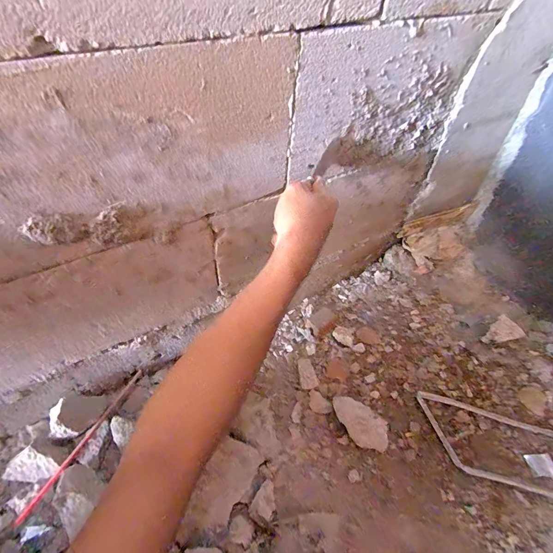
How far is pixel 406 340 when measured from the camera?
0.744m

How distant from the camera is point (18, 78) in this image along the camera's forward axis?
0.248 meters

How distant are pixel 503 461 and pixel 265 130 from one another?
708 mm

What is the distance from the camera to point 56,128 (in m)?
0.279

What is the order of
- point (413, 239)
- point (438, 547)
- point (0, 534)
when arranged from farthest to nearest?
point (413, 239) → point (438, 547) → point (0, 534)

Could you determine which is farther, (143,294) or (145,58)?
(143,294)

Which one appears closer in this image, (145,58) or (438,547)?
(145,58)

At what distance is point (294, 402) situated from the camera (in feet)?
2.110

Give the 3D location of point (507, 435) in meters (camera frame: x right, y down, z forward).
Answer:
(0.450, 0.311, 0.629)

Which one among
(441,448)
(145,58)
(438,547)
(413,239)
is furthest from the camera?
(413,239)

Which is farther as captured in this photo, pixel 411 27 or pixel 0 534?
pixel 0 534

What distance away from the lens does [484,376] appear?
0.698 meters

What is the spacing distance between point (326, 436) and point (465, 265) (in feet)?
1.900

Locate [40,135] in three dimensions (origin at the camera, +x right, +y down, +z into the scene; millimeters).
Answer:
(-203, -122, 277)

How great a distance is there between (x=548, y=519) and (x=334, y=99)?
757 millimetres

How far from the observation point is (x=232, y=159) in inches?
15.80

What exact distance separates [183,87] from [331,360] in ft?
1.901

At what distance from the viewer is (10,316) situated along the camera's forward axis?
38.1 cm

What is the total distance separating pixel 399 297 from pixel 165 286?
1.876 ft

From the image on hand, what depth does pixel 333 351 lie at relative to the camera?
0.722 m

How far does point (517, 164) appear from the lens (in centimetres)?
70.0

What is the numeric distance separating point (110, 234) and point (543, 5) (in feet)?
2.354

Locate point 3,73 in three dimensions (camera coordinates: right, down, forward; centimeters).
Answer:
(-20.6, -15.3, 24.3)
